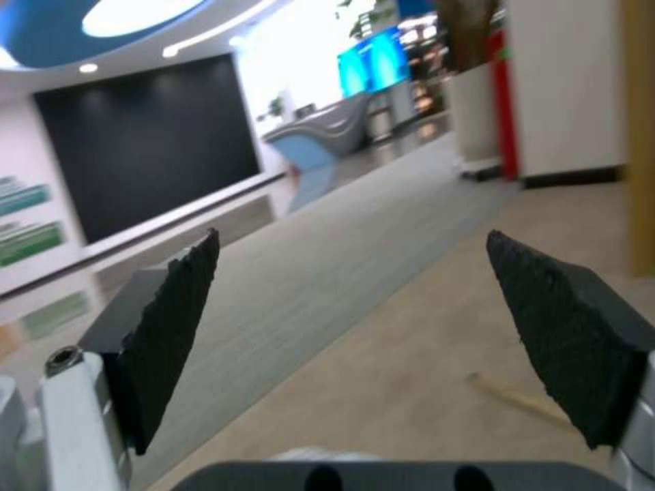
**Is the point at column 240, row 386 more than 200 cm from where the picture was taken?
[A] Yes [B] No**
B

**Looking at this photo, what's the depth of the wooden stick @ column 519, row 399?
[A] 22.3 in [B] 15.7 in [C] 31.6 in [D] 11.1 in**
A

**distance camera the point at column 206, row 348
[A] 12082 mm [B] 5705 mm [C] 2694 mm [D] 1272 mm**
D

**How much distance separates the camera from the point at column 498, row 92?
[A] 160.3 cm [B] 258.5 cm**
A

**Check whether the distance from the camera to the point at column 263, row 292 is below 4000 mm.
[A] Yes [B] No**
A

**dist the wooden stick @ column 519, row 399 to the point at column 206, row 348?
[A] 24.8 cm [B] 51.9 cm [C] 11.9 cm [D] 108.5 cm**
D

